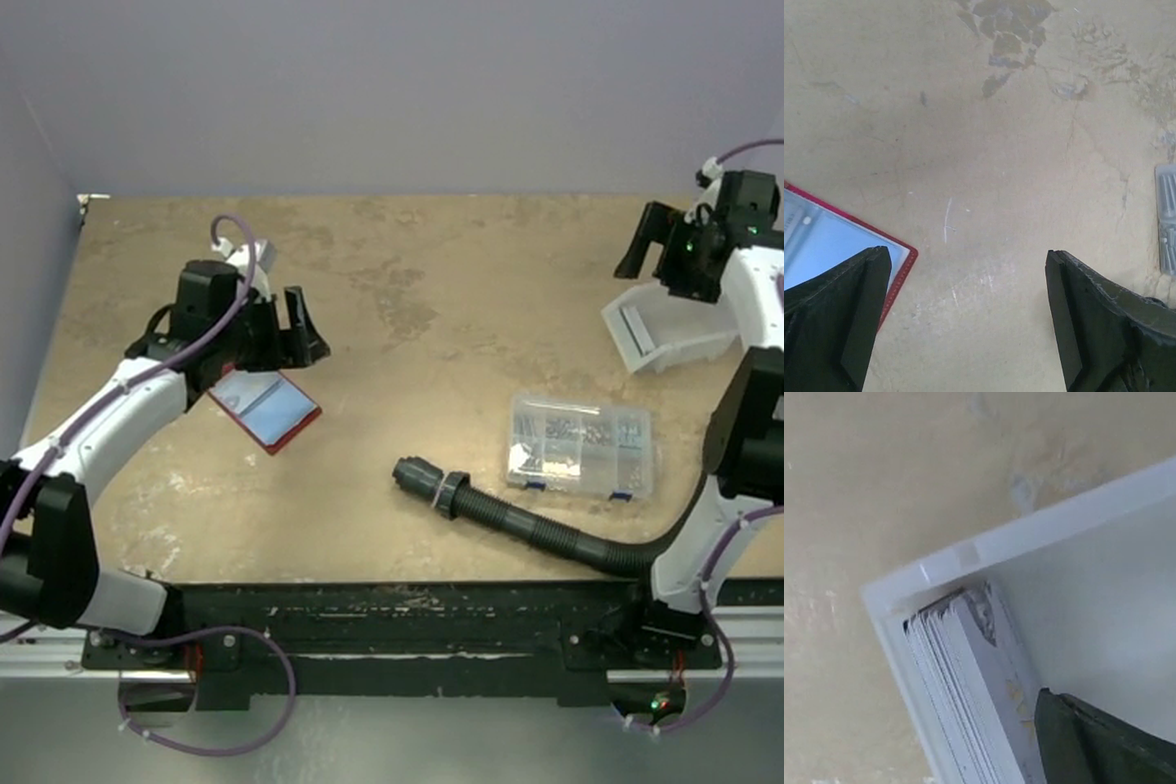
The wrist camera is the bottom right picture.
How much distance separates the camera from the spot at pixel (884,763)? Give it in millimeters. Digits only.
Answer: 287
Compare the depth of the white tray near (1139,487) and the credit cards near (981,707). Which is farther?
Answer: white tray
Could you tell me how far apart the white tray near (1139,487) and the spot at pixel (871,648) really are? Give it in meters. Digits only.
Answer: 0.138
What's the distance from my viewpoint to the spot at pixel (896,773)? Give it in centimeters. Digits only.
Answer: 28.7
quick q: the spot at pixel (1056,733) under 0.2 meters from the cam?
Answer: yes
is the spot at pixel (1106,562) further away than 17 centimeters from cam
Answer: yes
